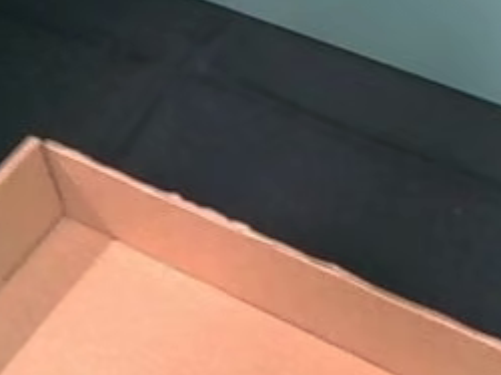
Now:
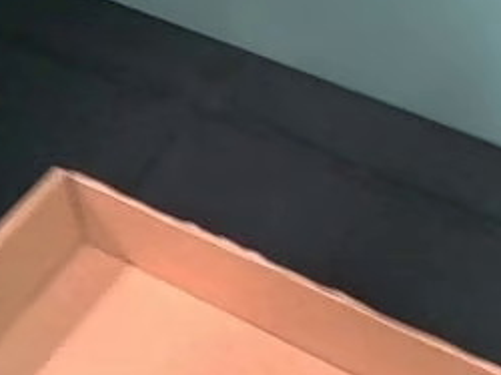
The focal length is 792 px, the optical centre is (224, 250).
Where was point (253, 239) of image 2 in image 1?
[239, 210]
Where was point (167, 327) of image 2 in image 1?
[151, 305]
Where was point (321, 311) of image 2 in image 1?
[313, 285]
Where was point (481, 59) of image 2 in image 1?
[484, 19]
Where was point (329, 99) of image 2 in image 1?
[322, 60]
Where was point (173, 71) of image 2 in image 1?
[157, 33]
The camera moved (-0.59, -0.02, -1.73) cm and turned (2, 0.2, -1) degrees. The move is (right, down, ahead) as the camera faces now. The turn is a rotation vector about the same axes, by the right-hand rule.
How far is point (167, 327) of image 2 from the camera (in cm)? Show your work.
Match in image 1: (151, 305)
Lens distortion: small
Without the rotation = (151, 305) rotated by (-2, -0.2, 1) degrees = (147, 332)
Disparity in x = 147 - 167 = -20 px
Pixels from centre = 147 - 224 = -77 px
Depth = (focal length * move right - pixels from centre * move ahead) / disparity = (792 * (-0.59) - (-77) * (-1.73)) / (-20) = (-467.28 - 133.21) / (-20) = -600.49 / (-20) = 30.0 cm
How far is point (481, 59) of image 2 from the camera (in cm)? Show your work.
Match in image 1: (484, 19)
Lens distortion: small
Without the rotation = (484, 19) rotated by (-2, -0.2, 1) degrees = (482, 53)
Disparity in y = 53 - 59 = -6 px, too small to triangulate
Depth by eye ~ 64.8 cm
